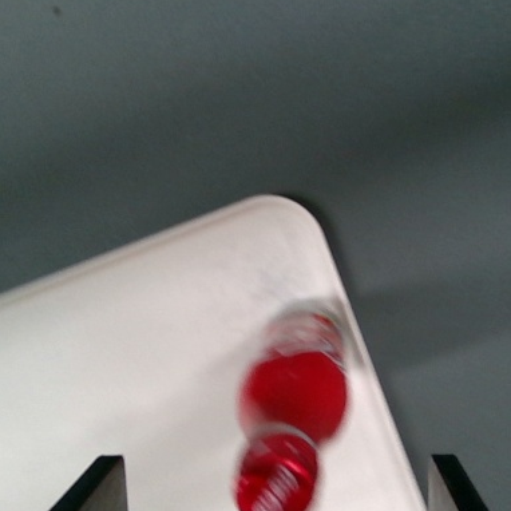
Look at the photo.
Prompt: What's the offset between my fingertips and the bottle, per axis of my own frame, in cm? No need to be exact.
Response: Right: 0 cm, then up: 0 cm, then forward: 7 cm

